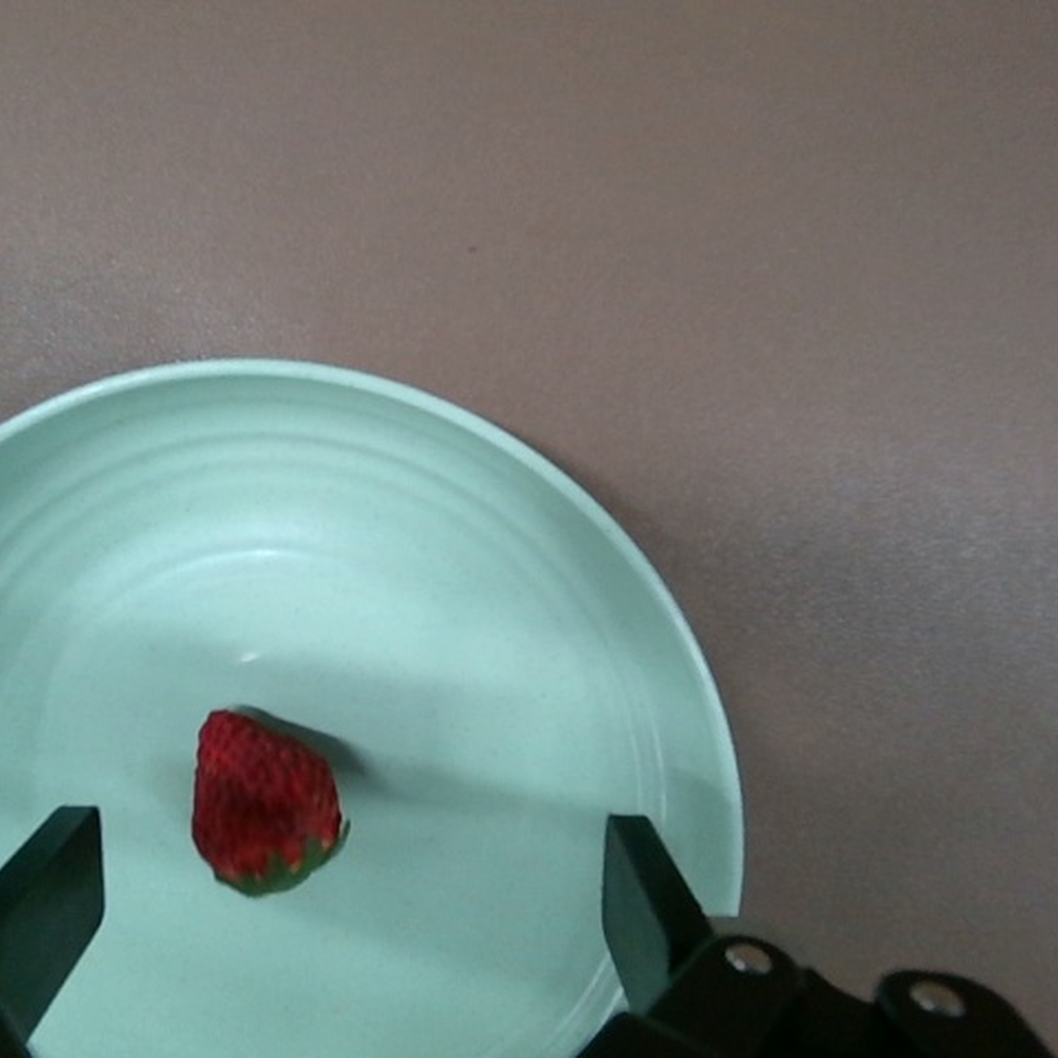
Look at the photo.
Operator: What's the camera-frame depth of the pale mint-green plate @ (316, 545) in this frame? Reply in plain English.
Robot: About 7.4 inches.
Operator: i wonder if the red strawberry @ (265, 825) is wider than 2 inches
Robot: nope
